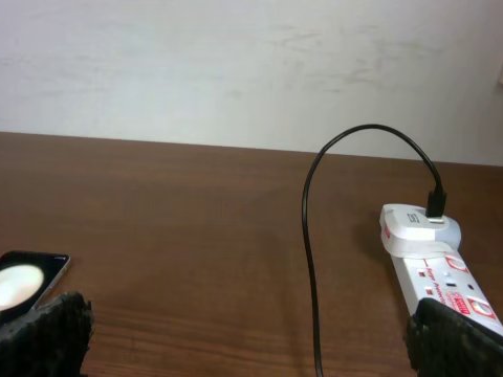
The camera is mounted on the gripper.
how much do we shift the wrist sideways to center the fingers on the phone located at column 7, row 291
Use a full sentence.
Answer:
The left/right gap between the gripper fingers and the phone located at column 7, row 291 measures 22.5 cm to the left.
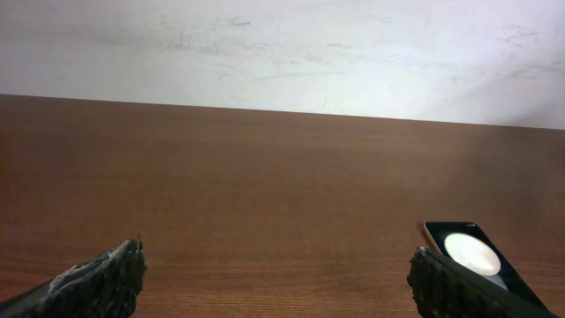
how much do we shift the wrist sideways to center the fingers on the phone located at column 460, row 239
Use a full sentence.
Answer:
The left/right gap between the gripper fingers and the phone located at column 460, row 239 measures 20.8 cm to the right.
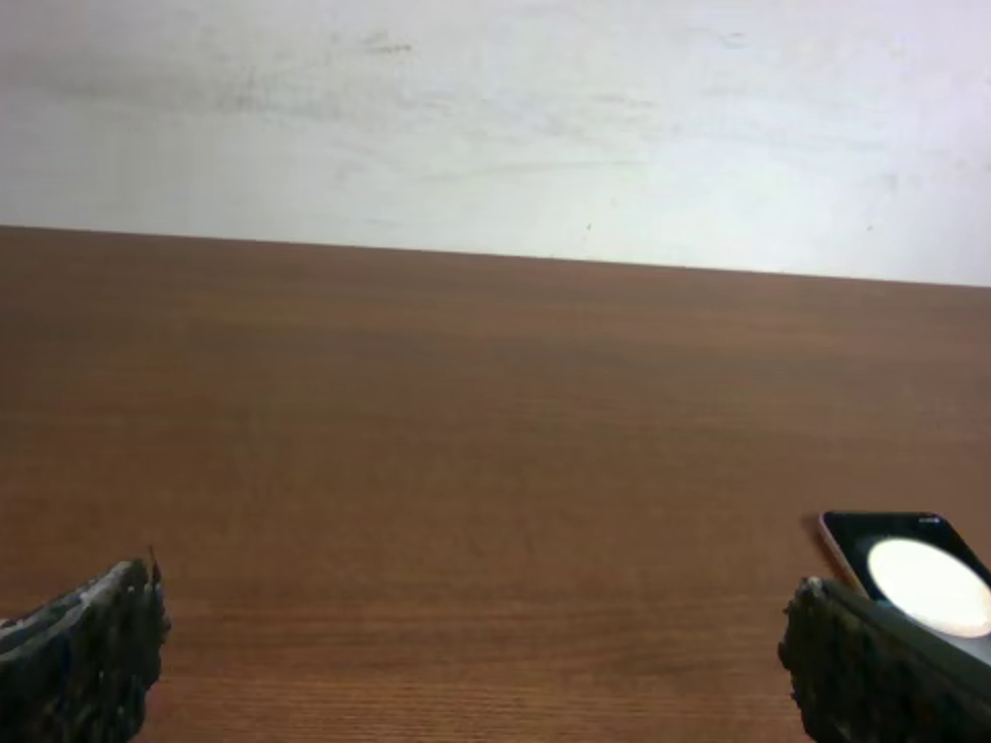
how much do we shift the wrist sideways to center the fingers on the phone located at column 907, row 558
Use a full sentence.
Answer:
The left/right gap between the gripper fingers and the phone located at column 907, row 558 measures 20.9 cm to the right.
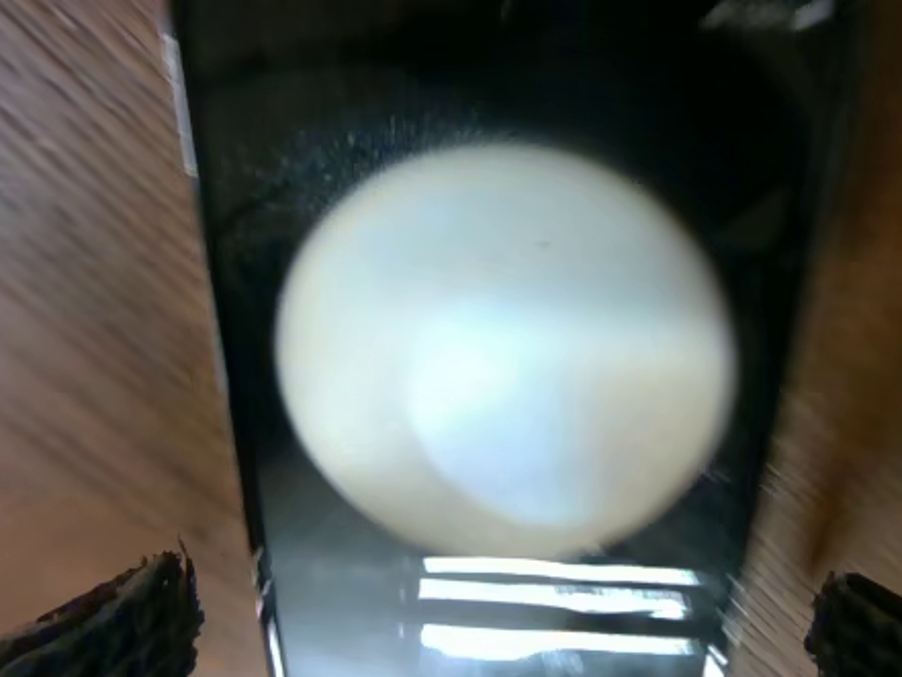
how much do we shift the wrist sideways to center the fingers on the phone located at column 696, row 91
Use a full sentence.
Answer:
The left/right gap between the gripper fingers and the phone located at column 696, row 91 measures 2.1 cm to the right.
